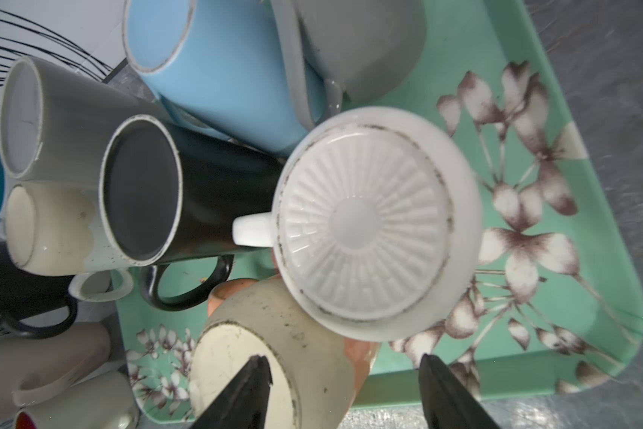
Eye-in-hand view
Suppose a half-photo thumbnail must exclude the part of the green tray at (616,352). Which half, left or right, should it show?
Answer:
Left.
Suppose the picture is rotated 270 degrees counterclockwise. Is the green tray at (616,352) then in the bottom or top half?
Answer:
Bottom.
